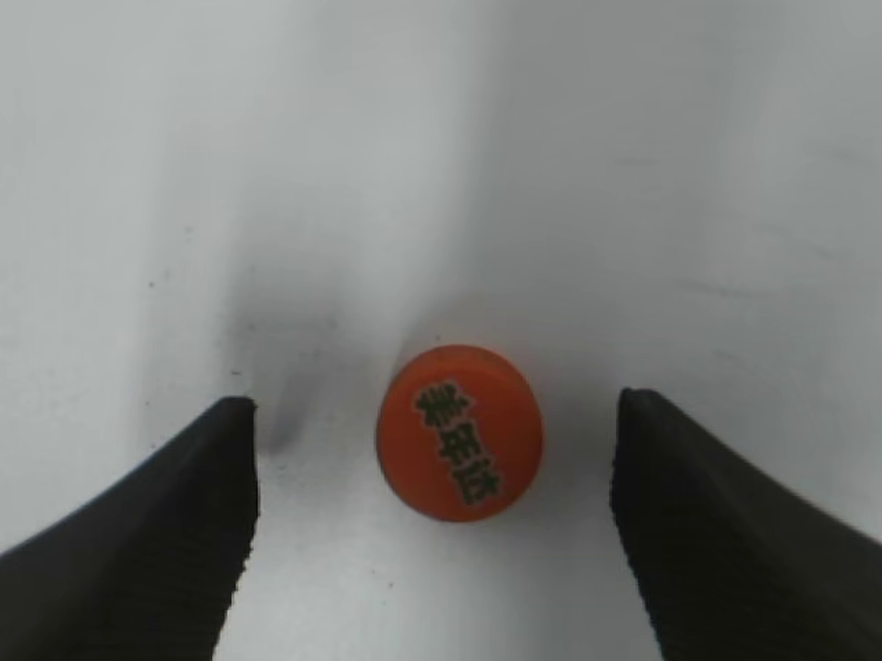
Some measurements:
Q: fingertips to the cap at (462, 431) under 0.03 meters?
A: Yes
